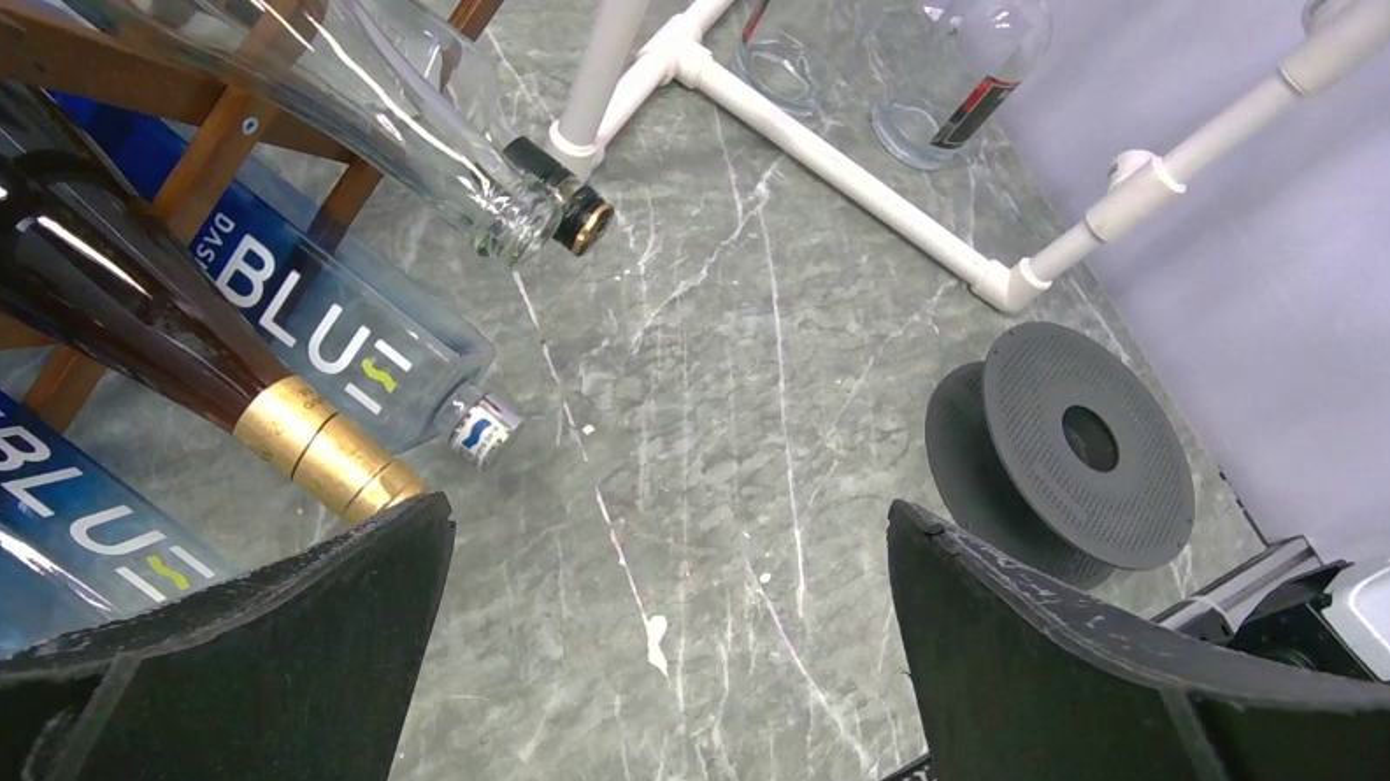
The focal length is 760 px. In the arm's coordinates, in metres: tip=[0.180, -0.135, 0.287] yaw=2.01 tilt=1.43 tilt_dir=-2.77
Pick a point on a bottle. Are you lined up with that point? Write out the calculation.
Bottle: at (72, 258)
Going straight down, the gripper lands at: (454, 722)
Error right in the picture ≈ -0.162 m
Error up in the picture ≈ 0.107 m
Picture right, in the arm's axes = (cos(yaw), sin(yaw)) = (cos(2.01), sin(2.01)) = (-0.425, 0.905)
Picture up, in the arm's axes = (-sin(yaw), cos(yaw)) = (-0.905, -0.425)
Move = error right × picture right + error up × picture up = -0.162 × (-0.425, 0.905) + 0.107 × (-0.905, -0.425) = (-0.028, -0.192) m
Target = tip + move = (0.180, -0.135) + (-0.028, -0.192) = (0.152, -0.327) m
Distance to move = √((-0.028)² + (-0.192)²) = 0.194 m
Lined up (within 0.02 m)? 0.194 ≥ 0.02, so no
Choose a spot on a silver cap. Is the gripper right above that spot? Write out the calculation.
Silver cap: at (490, 422)
Going straight down, the gripper lands at: (454, 722)
Error right in the picture ≈ -0.017 m (as if seen from straight overhead; perspective puts the point's pixel right of the landing spot)
Error up in the picture ≈ 0.117 m
Picture right, in the arm's axes = (cos(yaw), sin(yaw)) = (cos(2.01), sin(2.01)) = (-0.425, 0.905)
Picture up, in the arm's axes = (-sin(yaw), cos(yaw)) = (-0.905, -0.425)
Move = error right × picture right + error up × picture up = -0.017 × (-0.425, 0.905) + 0.117 × (-0.905, -0.425) = (-0.099, -0.065) m
Target = tip + move = (0.180, -0.135) + (-0.099, -0.065) = (0.081, -0.200) m
Distance to move = √((-0.099)² + (-0.065)²) = 0.118 m
Lined up (within 0.02 m)? 0.118 ≥ 0.02, so no
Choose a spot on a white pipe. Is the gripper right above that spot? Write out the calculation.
White pipe: at (599, 65)
Going straight down, the gripper lands at: (454, 722)
Error right in the picture ≈ 0.006 m
Error up in the picture ≈ 0.347 m
Picture right, in the arm's axes = (cos(yaw), sin(yaw)) = (cos(2.01), sin(2.01)) = (-0.425, 0.905)
Picture up, in the arm's axes = (-sin(yaw), cos(yaw)) = (-0.905, -0.425)
Move = error right × picture right + error up × picture up = 0.006 × (-0.425, 0.905) + 0.347 × (-0.905, -0.425) = (-0.317, -0.142) m
Target = tip + move = (0.180, -0.135) + (-0.317, -0.142) = (-0.137, -0.277) m
Distance to move = √((-0.317)² + (-0.142)²) = 0.347 m
Lined up (within 0.02 m)? 0.347 ≥ 0.02, so no
